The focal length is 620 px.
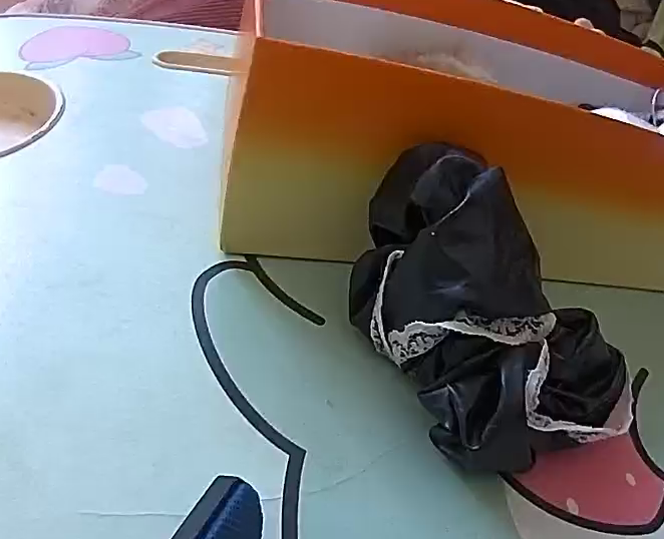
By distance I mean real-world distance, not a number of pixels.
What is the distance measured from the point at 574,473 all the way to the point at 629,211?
108 millimetres

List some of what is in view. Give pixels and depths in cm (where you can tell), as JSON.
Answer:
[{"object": "orange box", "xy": [513, 173]}, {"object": "crumpled black garment", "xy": [472, 305], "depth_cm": 14.8}]

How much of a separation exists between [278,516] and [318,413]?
0.032m

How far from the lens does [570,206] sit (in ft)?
0.676

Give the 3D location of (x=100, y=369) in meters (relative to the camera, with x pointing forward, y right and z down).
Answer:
(0.149, -0.060, 0.023)

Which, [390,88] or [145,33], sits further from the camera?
[145,33]

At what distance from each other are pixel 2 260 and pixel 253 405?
3.66 inches

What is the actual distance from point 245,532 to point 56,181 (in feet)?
0.491

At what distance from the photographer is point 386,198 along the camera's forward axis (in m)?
0.181

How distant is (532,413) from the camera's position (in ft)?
0.467

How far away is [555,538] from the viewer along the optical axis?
0.439ft

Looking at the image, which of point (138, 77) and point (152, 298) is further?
point (138, 77)

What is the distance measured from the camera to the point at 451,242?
15.6 centimetres

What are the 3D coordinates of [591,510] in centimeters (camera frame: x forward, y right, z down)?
(14.2, 6.7, 6.3)

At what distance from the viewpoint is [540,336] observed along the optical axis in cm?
14.7

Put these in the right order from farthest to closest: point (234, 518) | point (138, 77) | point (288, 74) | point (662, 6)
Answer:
point (662, 6) > point (138, 77) > point (288, 74) > point (234, 518)

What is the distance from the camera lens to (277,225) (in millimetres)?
195

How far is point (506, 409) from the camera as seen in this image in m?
0.140
